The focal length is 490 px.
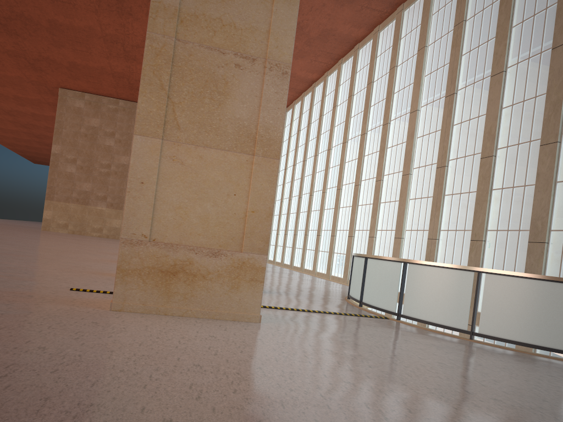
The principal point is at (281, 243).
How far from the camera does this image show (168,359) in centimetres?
649

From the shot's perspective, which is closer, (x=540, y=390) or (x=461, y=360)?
(x=540, y=390)

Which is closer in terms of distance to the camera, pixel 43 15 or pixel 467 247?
pixel 467 247

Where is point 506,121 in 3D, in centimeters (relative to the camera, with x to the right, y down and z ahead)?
(906, -491, 1963)

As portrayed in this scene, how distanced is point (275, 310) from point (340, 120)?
2838cm

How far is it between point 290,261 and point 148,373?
4041 cm

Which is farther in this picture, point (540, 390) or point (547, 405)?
point (540, 390)

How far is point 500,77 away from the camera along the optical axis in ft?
65.8

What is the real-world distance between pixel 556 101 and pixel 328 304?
35.1 ft

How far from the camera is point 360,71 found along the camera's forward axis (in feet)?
116

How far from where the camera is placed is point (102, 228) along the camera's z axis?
6033 centimetres

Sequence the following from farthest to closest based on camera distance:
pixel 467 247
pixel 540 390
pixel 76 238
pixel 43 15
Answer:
pixel 76 238 → pixel 43 15 → pixel 467 247 → pixel 540 390

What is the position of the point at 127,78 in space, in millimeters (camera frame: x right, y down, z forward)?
(-16266, -17431, 51499)

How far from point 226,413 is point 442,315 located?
8.97 m

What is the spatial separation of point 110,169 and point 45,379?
59.4m

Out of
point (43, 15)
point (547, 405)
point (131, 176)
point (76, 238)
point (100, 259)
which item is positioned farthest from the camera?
point (76, 238)

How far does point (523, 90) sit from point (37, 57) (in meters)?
46.7

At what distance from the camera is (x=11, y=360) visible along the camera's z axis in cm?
555

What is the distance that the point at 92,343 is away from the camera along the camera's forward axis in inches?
269

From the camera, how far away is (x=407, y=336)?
11.2 metres

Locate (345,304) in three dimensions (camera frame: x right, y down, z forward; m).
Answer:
(2.14, 2.08, 16.40)

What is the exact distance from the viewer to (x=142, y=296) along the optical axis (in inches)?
385

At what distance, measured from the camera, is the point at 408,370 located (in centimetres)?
761
